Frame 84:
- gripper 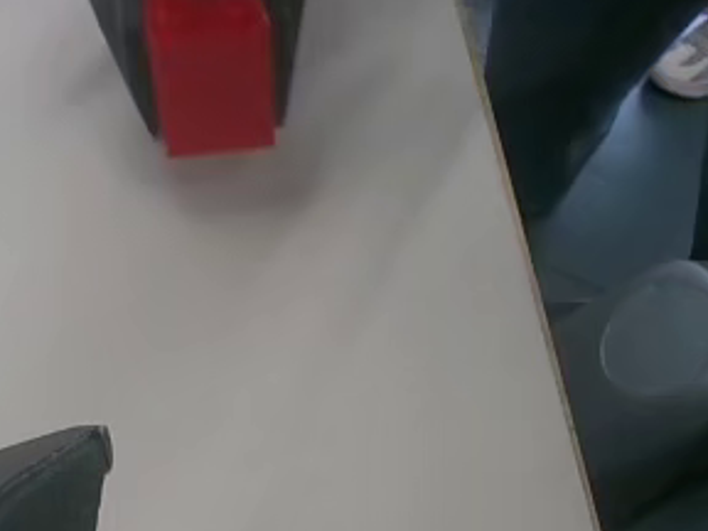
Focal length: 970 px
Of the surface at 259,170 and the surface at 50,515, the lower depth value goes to the surface at 50,515.
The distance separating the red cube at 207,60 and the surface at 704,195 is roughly 0.373 m.
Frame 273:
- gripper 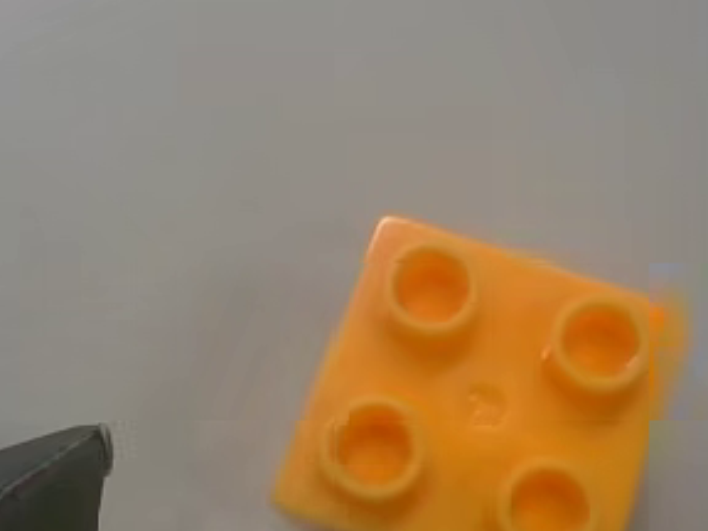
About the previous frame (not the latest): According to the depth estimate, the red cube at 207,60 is 0.251 m from the camera.
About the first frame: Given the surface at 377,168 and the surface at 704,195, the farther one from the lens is the surface at 704,195.
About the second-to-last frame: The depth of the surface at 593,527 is 0.215 m.
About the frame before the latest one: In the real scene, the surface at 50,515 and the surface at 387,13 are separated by 0.267 m, point to point.
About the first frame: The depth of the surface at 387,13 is 0.325 m.
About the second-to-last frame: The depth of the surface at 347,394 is 0.235 m.
